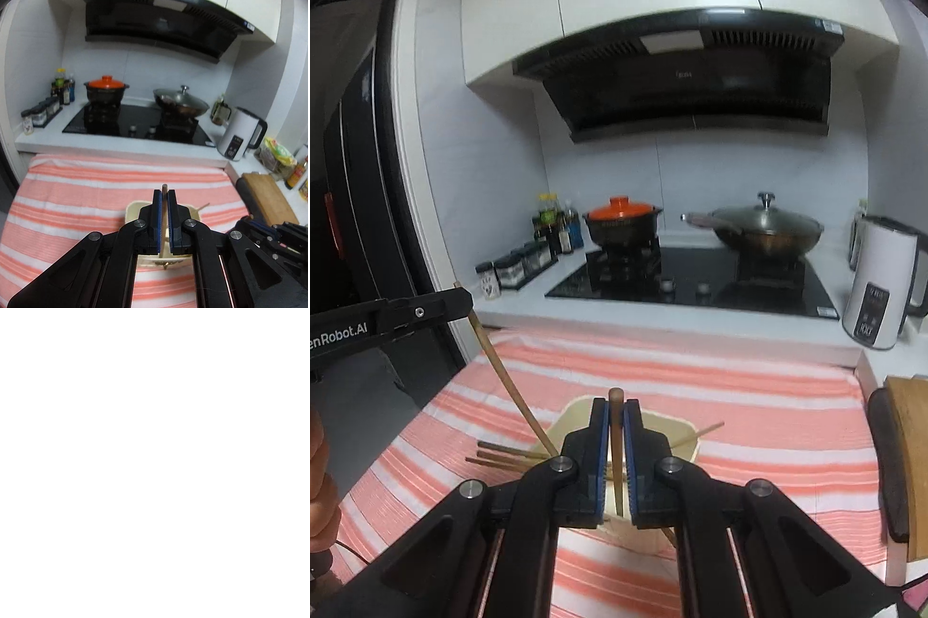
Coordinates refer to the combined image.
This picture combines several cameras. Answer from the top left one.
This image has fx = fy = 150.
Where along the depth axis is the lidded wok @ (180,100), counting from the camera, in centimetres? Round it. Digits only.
67
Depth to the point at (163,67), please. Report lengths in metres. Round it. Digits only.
0.88
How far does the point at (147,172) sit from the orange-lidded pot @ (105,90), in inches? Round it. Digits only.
17
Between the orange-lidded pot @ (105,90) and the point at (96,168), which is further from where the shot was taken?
orange-lidded pot @ (105,90)
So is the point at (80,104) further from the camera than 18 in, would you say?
yes
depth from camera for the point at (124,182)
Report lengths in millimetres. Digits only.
488
